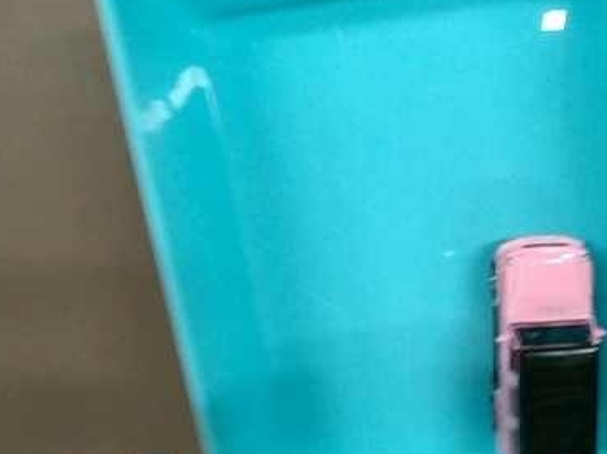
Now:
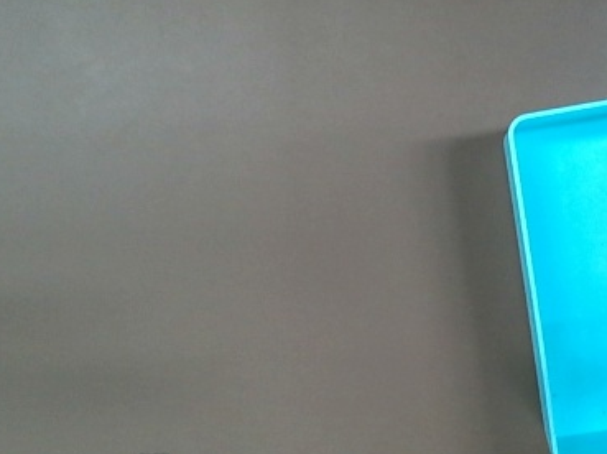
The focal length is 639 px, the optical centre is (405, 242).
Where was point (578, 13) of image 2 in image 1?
out of view
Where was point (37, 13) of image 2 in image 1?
out of view
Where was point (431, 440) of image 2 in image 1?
out of view
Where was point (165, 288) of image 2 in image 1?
out of view
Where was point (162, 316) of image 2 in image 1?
out of view
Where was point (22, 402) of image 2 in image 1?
out of view
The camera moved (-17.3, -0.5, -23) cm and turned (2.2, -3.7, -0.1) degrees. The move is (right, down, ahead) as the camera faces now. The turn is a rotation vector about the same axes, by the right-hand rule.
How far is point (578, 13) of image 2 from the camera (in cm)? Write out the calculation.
Match in image 1: out of view, so can't triangulate
Depth by eye ≈ 54.3 cm
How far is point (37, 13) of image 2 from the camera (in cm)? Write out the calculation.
Match in image 1: out of view, so can't triangulate
Depth by eye ≈ 53.5 cm
